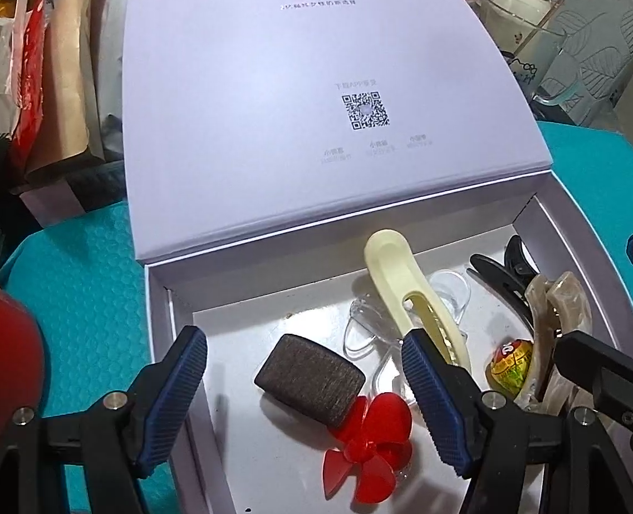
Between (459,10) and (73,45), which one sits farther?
(459,10)

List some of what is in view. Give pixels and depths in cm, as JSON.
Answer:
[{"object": "red propeller", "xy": [372, 446], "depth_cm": 12.2}, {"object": "wrapped candy", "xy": [511, 362], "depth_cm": 14.1}, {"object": "black clip", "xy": [502, 270], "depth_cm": 16.9}, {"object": "dark brown roller", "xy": [309, 380], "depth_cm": 12.1}, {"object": "open lilac box", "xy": [160, 310], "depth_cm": 12.9}]

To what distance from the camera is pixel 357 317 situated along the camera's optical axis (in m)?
0.174

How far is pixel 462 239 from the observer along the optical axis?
19.4 cm

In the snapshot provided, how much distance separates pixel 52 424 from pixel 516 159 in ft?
0.720

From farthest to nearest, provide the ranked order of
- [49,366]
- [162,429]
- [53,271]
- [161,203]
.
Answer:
[53,271]
[49,366]
[161,203]
[162,429]

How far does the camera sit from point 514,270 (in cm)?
16.9

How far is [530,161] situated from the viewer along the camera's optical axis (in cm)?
15.5

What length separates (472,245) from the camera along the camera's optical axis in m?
0.194

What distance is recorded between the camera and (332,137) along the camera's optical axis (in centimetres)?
14.0

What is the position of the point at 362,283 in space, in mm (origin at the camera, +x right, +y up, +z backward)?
(24, -15, -182)

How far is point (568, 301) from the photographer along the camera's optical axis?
0.367ft

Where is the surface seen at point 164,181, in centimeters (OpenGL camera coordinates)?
(-6.3, 3.1, -12.9)

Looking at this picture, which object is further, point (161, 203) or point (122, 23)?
point (122, 23)

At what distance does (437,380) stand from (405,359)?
0.028m

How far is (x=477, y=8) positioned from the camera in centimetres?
22.3

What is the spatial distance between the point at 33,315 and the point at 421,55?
0.911 ft

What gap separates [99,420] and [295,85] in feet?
0.487
